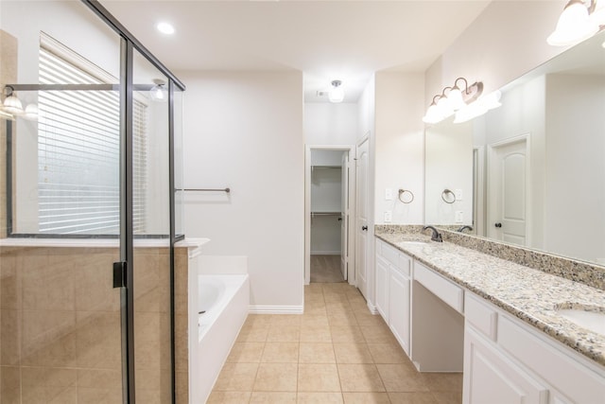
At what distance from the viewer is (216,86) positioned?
9.04 ft

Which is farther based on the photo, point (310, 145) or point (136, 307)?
point (310, 145)

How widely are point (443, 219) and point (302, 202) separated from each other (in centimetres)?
143

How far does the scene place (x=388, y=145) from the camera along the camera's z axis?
2.72m

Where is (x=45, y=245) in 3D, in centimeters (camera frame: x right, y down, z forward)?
(-111, 19, 107)

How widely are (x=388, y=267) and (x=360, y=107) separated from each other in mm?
2210

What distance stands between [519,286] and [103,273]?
6.18 feet

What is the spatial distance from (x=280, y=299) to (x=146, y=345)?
1.67 meters

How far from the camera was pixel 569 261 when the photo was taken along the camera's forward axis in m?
1.24

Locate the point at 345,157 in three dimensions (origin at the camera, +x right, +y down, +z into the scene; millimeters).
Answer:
(691, -714, 3990)

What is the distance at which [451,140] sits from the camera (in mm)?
2346

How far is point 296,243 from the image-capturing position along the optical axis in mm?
2771

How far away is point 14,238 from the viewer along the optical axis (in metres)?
1.00

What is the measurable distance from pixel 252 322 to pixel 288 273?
0.61 metres

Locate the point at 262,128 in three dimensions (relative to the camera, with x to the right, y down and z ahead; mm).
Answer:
(-446, -818, 2754)

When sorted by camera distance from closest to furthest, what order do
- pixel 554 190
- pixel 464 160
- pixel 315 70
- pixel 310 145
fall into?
1. pixel 554 190
2. pixel 464 160
3. pixel 315 70
4. pixel 310 145

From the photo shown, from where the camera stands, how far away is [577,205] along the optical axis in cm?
123

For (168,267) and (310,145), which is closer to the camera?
(168,267)

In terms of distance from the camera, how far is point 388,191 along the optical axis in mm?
2723

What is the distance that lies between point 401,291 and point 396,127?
1.73 m

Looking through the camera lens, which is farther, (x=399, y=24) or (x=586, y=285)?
(x=399, y=24)

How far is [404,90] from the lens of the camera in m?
2.74

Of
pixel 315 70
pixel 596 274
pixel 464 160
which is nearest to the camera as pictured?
pixel 596 274
